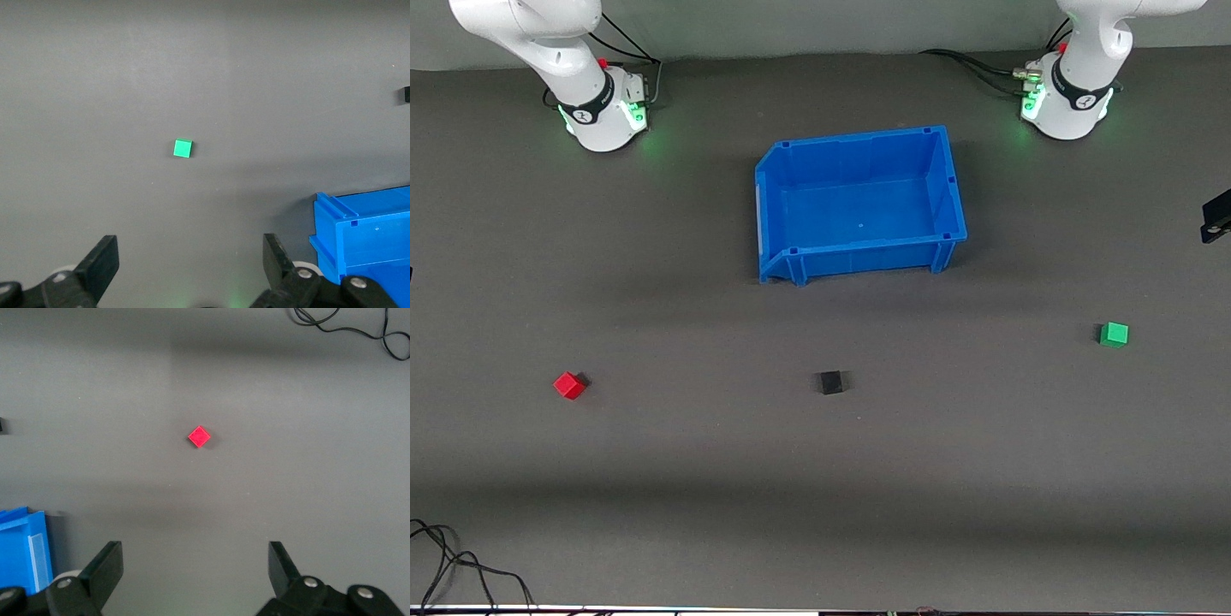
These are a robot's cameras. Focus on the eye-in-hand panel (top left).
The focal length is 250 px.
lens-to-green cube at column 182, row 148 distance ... 558 mm
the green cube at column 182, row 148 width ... 39 mm
